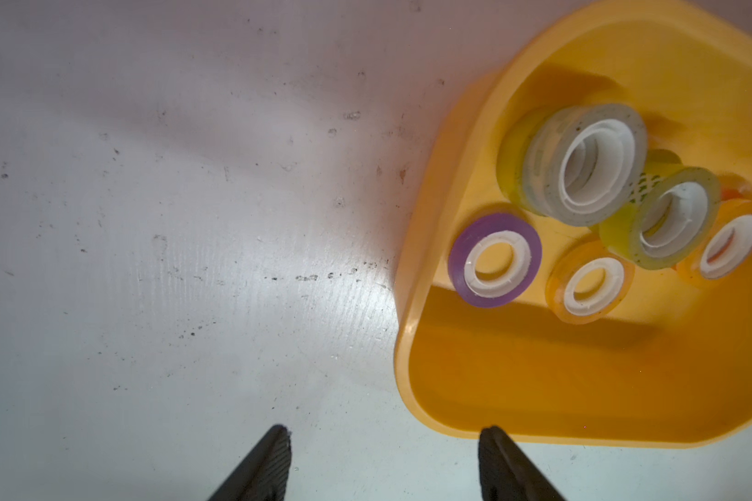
Question: If the picture were flipped upside down, would the purple roll at (498, 227) be below the yellow-orange roll at (578, 310)?
Answer: Yes.

Question: Tap the yellow-orange roll at (578, 310) on its side nearest the orange roll at (731, 243). Does it scoot left or right as the camera sees it?
Answer: Left.

Question: If I nudge the yellow-orange roll at (578, 310) closer to the orange roll at (731, 243), which way does it travel in the photo, right or left?
Answer: Right.

Question: Taking image rows numbered from the top, is the row of the purple roll at (498, 227) minus the row of the yellow-orange roll at (578, 310) positive or negative?
Answer: Negative.

